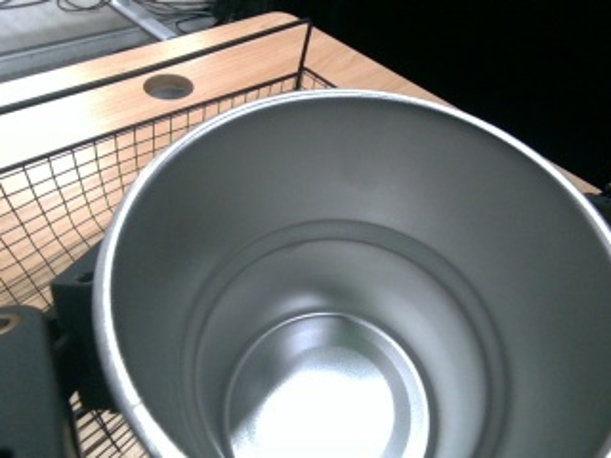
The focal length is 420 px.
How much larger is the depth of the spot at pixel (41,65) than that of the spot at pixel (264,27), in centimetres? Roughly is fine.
around 101 centimetres
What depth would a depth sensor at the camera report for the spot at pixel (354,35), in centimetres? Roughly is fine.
around 127 centimetres
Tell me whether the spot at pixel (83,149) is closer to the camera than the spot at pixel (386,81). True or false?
true
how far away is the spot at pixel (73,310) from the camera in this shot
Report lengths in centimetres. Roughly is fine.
around 7 centimetres
